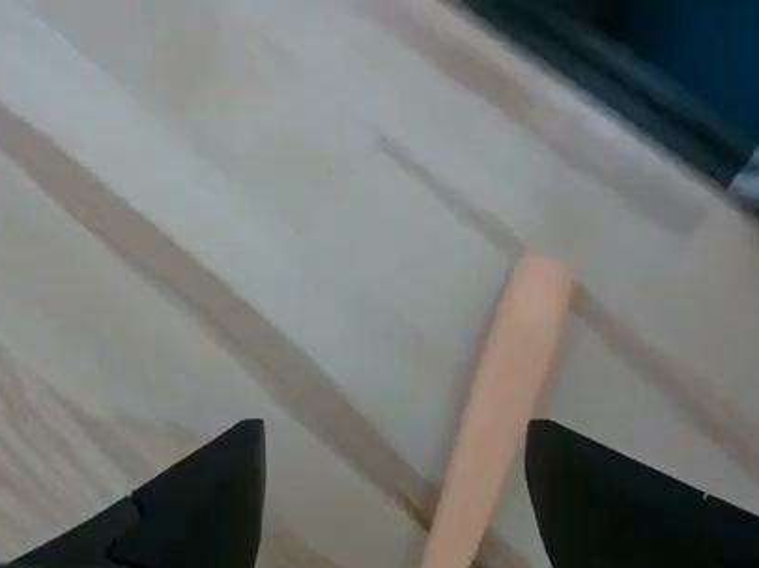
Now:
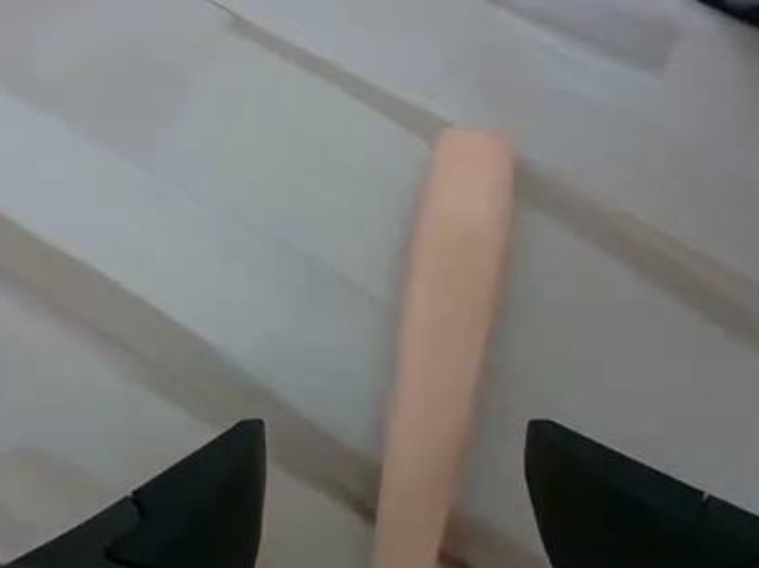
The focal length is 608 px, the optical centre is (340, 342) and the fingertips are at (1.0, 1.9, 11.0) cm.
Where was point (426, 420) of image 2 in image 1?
[481, 461]
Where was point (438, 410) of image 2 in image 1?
[491, 455]
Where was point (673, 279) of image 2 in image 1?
[677, 394]
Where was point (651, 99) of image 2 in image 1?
[677, 257]
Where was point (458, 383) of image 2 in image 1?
[508, 438]
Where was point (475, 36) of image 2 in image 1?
[555, 184]
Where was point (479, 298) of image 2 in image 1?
[534, 379]
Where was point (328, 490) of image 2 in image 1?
[396, 500]
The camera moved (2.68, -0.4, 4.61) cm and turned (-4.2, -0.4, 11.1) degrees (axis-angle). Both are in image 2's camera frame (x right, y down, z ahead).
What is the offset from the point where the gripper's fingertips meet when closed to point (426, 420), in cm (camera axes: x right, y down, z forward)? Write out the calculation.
Match in image 1: (481, 461)
Lens distortion: small
Without the rotation = (481, 461) rotated by (4.2, 0.4, -11.1) degrees = (500, 386)
Shift in x = 500 - 426 = 74 px
Pixels from centre = 500 - 340 = 160 px
Depth = (focal length · move right - pixels from centre · move ahead) / shift = (608 · 2.68 - 160 · 4.61) / 74 = (1629.44 - 737.6) / 74 = 891.84 / 74 = 12.1 cm
Right of the camera = (x - centre x) · depth / focal length = (426 - 340) · 12.1 / 608 = 1.7 cm
Down from the camera = (y - centre y) · depth / focal length = (420 - 342) · 12.1 / 608 = 1.6 cm
From the fingertips = (right, down, depth) - fingertips = (1.7, 1.6, 12.1) - (1.0, 1.9, 11.0) = (0.7, -0.3, 1.1) cm
If I closed now, would that point be between the fingertips? maybe
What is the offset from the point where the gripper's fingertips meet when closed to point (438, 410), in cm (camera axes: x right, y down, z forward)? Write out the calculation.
Match in image 1: (491, 455)
Lens distortion: small
Without the rotation = (491, 455) rotated by (4.2, 0.4, -11.1) degrees = (509, 379)
Shift in x = 509 - 438 = 71 px
Pixels from centre = 509 - 340 = 169 px
Depth = (focal length · move right - pixels from centre · move ahead) / shift = (608 · 2.68 - 169 · 4.61) / 71 = (1629.44 - 779.09) / 71 = 850.35 / 71 = 12.0 cm
Right of the camera = (x - centre x) · depth / focal length = (438 - 340) · 12.0 / 608 = 1.9 cm
Down from the camera = (y - centre y) · depth / focal length = (410 - 342) · 12.0 / 608 = 1.3 cm
From the fingertips = (right, down, depth) - fingertips = (1.9, 1.3, 12.0) - (1.0, 1.9, 11.0) = (0.9, -0.6, 1.0) cm
If I closed now, would that point be between the fingertips? maybe
